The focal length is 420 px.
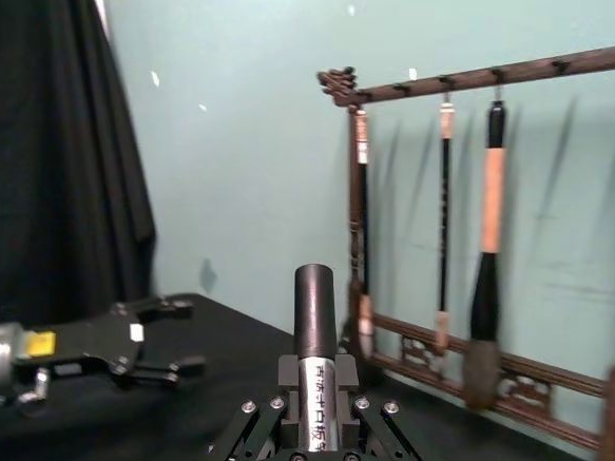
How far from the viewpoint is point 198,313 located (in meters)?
0.754

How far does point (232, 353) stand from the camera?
0.598m

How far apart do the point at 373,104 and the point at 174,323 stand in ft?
1.635

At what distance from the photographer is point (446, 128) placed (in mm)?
343

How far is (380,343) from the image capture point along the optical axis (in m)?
0.510

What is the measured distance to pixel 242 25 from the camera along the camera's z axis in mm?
627

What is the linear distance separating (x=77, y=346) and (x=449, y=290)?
360mm

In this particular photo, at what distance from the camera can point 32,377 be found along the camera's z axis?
32.9cm

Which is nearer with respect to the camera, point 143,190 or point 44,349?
point 44,349

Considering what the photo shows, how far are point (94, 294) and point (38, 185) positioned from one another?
26.5cm

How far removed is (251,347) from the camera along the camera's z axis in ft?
2.017

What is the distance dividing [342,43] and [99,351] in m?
0.420

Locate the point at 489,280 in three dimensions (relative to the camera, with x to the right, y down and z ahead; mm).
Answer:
(145, 39, 331)

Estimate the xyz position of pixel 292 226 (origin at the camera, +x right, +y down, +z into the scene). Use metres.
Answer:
(-0.022, -0.006, 0.618)

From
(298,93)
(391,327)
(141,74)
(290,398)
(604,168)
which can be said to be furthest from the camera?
(141,74)

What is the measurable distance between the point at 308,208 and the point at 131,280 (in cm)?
57.5

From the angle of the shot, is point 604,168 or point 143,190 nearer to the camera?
point 604,168

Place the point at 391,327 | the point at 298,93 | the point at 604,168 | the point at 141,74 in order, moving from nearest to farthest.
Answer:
the point at 604,168 < the point at 391,327 < the point at 298,93 < the point at 141,74

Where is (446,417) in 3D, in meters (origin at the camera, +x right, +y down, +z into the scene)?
(0.147, 0.197, 0.436)

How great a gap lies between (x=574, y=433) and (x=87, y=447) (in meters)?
0.442

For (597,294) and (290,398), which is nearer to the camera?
(290,398)

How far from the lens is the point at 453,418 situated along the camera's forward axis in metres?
0.434

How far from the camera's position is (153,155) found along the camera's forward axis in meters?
0.913
